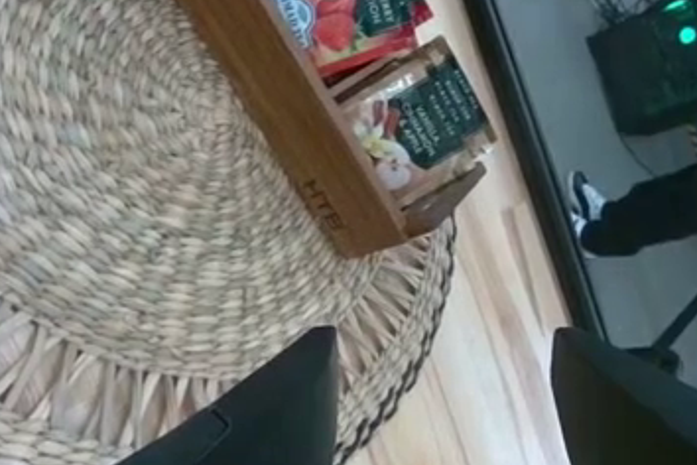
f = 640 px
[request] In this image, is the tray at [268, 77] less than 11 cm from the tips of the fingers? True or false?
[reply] false
